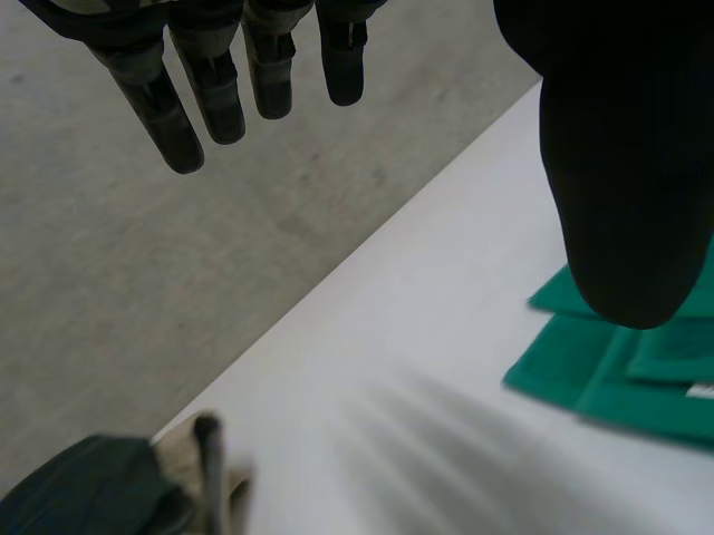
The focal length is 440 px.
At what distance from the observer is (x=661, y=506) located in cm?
18.3

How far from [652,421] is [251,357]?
21.92 inches

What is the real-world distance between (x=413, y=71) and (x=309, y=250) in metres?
0.383

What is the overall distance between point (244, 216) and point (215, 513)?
477 millimetres

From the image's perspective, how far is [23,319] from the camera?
0.595m

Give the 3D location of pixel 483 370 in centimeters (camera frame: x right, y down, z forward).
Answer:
(9.1, 7.2, 31.5)

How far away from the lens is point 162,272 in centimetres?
66.0

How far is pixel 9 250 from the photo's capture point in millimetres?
583

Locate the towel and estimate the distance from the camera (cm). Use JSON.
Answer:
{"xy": [608, 372], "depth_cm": 24.9}

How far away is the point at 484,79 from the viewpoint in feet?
2.841

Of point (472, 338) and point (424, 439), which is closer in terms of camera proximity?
point (424, 439)

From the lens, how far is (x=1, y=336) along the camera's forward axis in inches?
23.08

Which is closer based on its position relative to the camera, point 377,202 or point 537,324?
point 537,324

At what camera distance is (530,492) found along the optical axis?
22.4cm

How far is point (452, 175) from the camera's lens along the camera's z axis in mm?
761

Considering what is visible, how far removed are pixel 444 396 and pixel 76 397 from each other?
56.8cm

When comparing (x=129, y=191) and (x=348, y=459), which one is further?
(x=129, y=191)

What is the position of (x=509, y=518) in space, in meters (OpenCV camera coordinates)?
(0.076, 0.125, 0.219)
